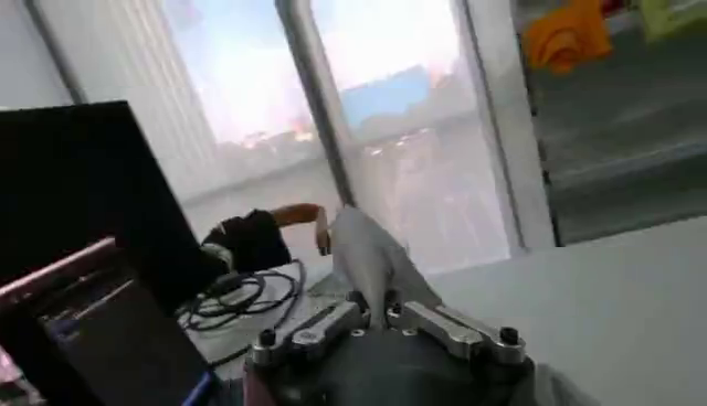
> is the spot at x=62, y=342 behind the spot at x=479, y=164 depth-wise
no
> Give me the depth of the spot at x=572, y=28.
3.0 feet
> How far is the spot at x=587, y=238 from the spot at x=572, y=28?
2.7 feet
